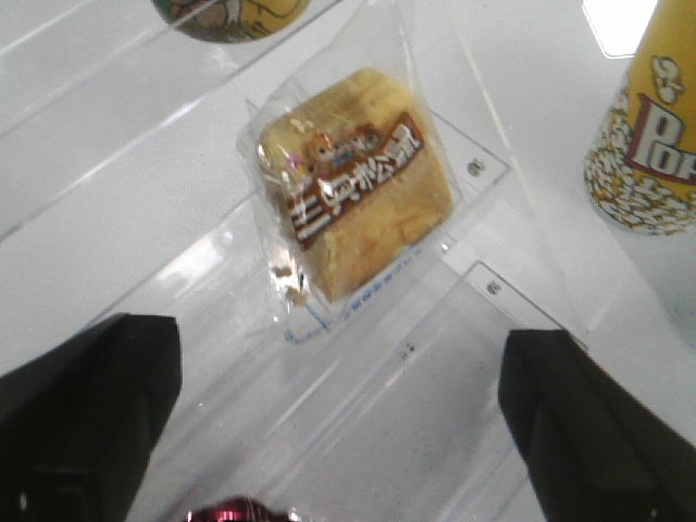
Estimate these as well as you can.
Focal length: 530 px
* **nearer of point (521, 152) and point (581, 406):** point (581, 406)
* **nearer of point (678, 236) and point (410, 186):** point (410, 186)
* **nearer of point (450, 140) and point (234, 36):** point (234, 36)
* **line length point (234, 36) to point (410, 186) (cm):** 8.8
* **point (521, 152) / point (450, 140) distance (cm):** 5.4
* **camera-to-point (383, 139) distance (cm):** 20.2
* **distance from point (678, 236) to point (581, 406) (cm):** 34.6
